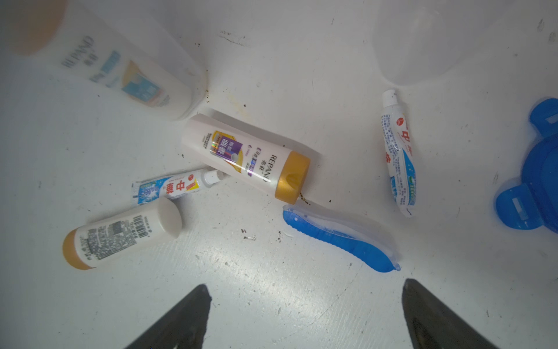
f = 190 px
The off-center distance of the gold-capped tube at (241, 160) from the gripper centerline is five centimetres to the left.
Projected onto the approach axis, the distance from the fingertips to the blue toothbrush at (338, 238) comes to seven centimetres.
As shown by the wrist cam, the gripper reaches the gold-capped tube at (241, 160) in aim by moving up.
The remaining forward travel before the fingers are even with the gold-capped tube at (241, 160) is ten centimetres.
